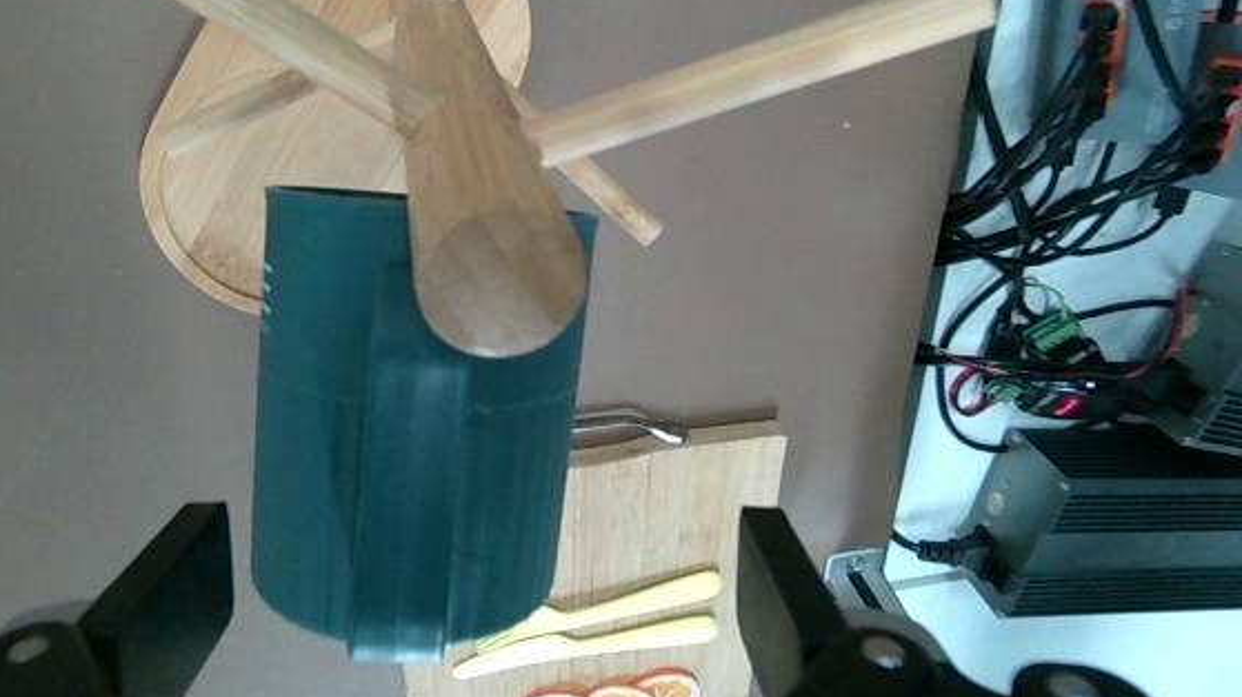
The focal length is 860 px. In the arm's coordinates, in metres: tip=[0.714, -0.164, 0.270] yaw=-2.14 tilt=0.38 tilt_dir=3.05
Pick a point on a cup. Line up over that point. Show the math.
Cup: at (409, 456)
Spot straight below the gripper: (480, 538)
Offset right in the picture ≈ -0.013 m
Offset up in the picture ≈ 0.025 m
Picture right, in the arm's axes = (cos(yaw), sin(yaw)) = (cos(-2.14), sin(-2.14)) = (-0.539, -0.842)
Picture up, in the arm's axes = (-sin(yaw), cos(yaw)) = (0.842, -0.539)
Move = offset right · picture right + offset up · picture up = -0.013 · (-0.539, -0.842) + 0.025 · (0.842, -0.539) = (0.028, -0.003) m
New position = tip + move = (0.714, -0.164) + (0.028, -0.003) = (0.742, -0.167) m
Length of the move = √(0.028² + (-0.003)²) = 0.028 m
Lined up already (within 0.02 m)? 0.028 ≥ 0.02, so no
